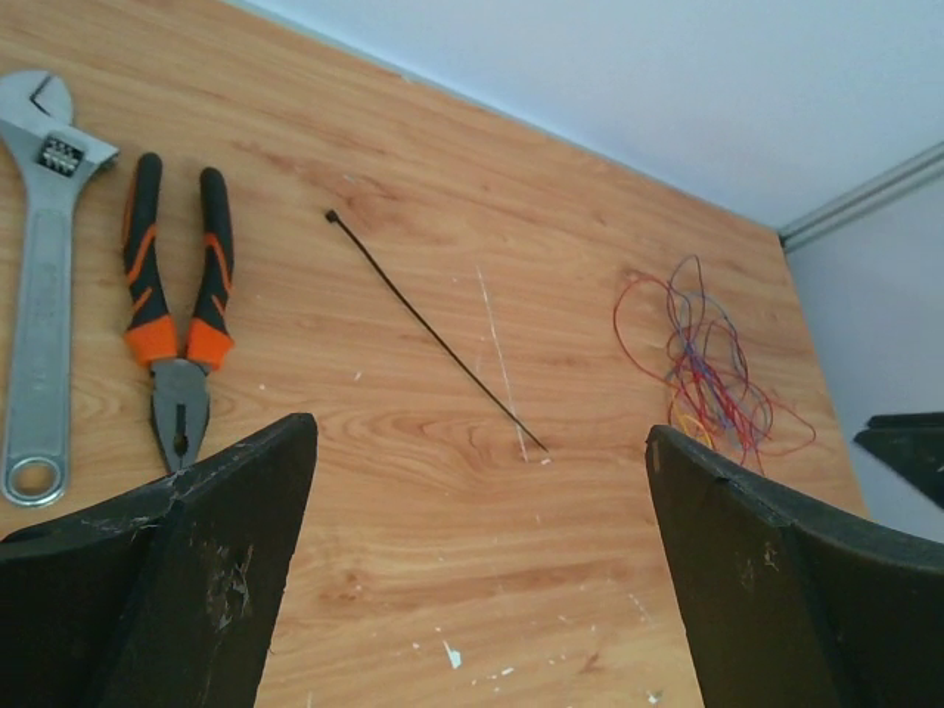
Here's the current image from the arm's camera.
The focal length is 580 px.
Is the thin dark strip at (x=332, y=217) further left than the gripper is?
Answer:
Yep.
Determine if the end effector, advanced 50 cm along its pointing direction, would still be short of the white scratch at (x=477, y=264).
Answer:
Nope.
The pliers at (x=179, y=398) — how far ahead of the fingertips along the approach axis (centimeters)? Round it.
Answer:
Something like 10 cm.
